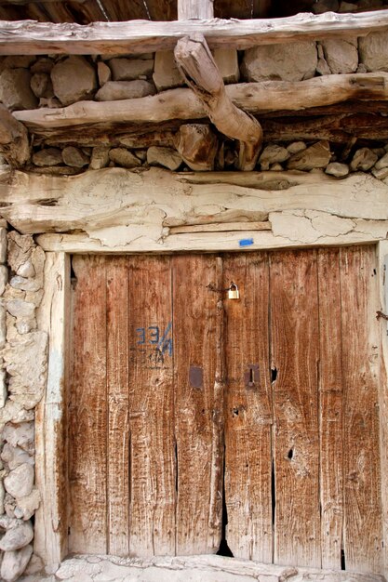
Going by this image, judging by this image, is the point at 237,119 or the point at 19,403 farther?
the point at 19,403

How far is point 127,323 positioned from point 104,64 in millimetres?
1239

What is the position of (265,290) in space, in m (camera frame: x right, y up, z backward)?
(0.37, 0.00, -2.04)

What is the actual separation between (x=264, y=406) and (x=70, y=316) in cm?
113

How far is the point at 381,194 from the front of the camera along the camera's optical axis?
1873 millimetres

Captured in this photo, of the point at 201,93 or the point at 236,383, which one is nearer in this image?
the point at 201,93

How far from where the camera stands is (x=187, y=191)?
77.0 inches

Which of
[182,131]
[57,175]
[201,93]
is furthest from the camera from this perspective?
[57,175]

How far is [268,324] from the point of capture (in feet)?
6.68

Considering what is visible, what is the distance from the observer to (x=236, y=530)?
2.02 meters

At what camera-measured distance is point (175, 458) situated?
2064 millimetres

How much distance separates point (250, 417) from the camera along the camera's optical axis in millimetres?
2031

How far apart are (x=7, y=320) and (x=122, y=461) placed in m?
0.94

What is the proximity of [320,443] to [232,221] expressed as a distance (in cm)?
120

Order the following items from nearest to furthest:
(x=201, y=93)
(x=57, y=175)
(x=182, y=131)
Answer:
(x=201, y=93)
(x=182, y=131)
(x=57, y=175)

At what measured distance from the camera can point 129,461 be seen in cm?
207

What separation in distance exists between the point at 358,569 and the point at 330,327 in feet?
3.92

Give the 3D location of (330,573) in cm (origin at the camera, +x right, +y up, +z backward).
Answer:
(67, -138, -193)

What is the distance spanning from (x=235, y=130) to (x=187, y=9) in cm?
46

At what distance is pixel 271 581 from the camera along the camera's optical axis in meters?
1.88

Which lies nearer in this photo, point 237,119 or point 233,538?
point 237,119

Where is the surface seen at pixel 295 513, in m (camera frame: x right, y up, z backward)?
(0.51, -1.13, -2.00)

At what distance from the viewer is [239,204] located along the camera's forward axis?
1927 mm
